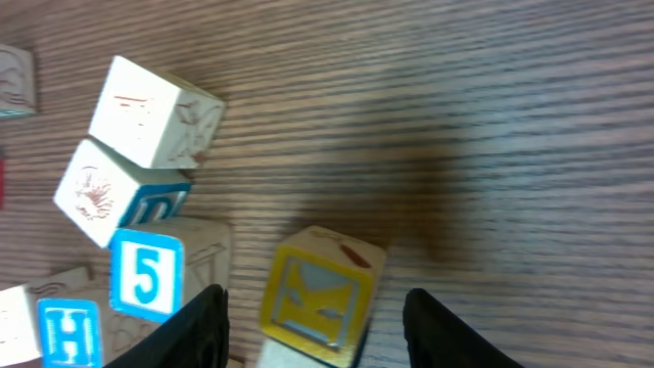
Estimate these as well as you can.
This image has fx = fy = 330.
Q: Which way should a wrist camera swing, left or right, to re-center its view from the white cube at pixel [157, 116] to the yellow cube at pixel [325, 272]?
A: Right.
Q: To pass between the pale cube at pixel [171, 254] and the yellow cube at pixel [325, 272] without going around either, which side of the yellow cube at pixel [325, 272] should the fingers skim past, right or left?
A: Left.
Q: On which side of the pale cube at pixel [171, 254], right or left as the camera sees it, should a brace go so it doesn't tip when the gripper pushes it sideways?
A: Left.
